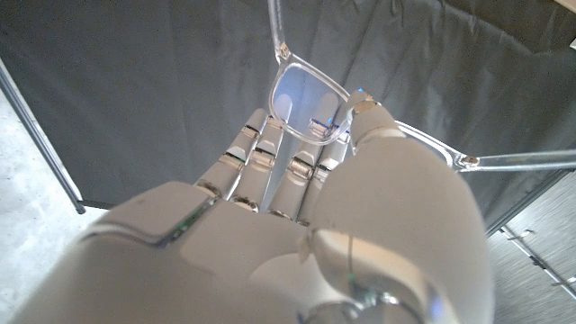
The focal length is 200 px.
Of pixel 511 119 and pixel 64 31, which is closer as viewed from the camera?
pixel 64 31

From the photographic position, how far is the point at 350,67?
17.89 inches

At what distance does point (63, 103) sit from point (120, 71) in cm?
19.4

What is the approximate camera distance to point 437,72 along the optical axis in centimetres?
46.6

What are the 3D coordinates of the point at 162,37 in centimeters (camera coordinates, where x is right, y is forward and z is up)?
(-26.9, 41.7, 25.4)

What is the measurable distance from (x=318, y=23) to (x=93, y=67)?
1.670 feet

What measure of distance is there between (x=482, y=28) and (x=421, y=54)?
4.80 inches

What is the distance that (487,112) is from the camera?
0.529 m

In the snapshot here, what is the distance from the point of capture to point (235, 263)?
5.7 centimetres

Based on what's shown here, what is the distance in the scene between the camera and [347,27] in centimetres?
41.0

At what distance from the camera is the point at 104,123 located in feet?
1.748

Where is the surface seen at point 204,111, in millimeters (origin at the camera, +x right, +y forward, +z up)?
(-222, 512, 137)

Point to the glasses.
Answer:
[310, 100]

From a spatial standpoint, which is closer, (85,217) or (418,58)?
(418,58)

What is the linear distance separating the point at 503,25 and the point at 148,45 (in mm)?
749

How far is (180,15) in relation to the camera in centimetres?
39.6

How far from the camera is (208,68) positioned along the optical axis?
0.453 m

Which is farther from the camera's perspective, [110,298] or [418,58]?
[418,58]
